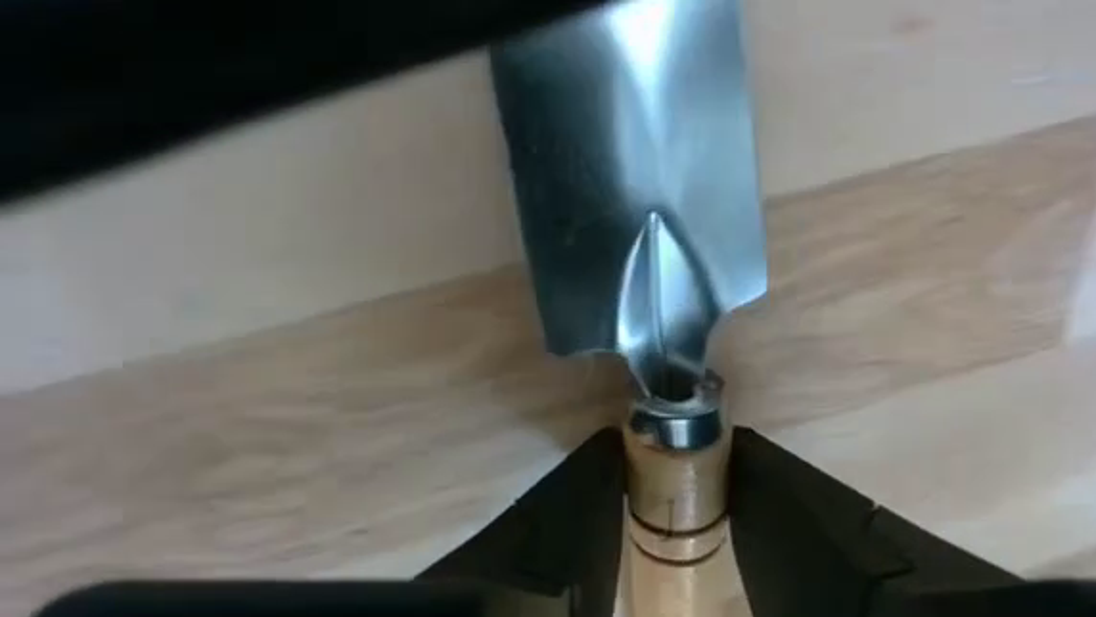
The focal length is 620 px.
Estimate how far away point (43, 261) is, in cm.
6.7
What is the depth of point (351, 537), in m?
0.095
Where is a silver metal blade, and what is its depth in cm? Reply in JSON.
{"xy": [619, 85], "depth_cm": 7.3}
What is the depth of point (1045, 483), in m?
0.129
